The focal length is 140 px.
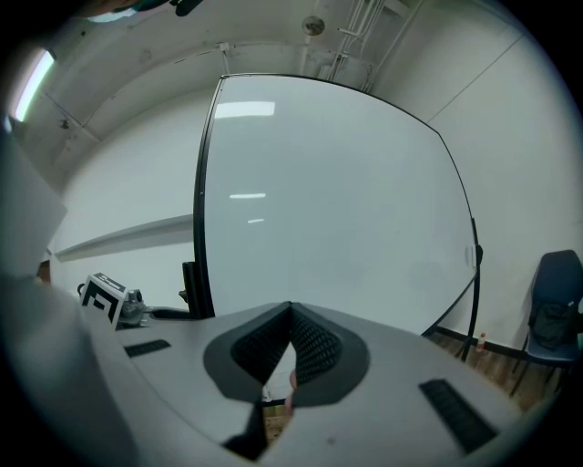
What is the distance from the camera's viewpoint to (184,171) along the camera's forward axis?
2.455 feet

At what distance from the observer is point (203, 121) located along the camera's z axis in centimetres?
82.5

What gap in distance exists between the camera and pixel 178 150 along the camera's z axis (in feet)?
2.492

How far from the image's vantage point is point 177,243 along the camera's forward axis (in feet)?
2.590

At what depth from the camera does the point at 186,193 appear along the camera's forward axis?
731 millimetres

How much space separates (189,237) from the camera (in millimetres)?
801
